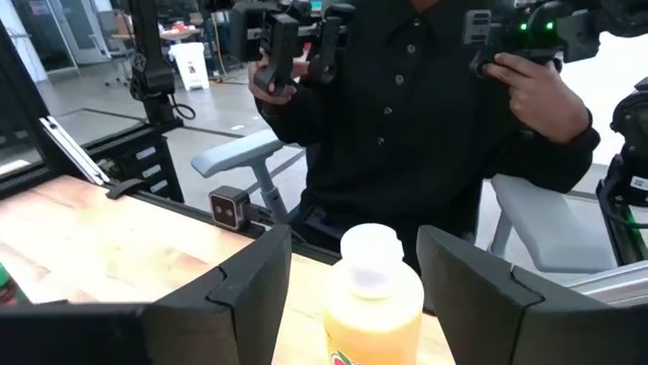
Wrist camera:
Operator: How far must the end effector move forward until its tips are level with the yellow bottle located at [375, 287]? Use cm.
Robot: 2.6 cm
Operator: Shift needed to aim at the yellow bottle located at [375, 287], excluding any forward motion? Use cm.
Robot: right 1.1 cm and down 3.7 cm
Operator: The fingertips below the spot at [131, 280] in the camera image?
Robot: no
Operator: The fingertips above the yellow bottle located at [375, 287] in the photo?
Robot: yes
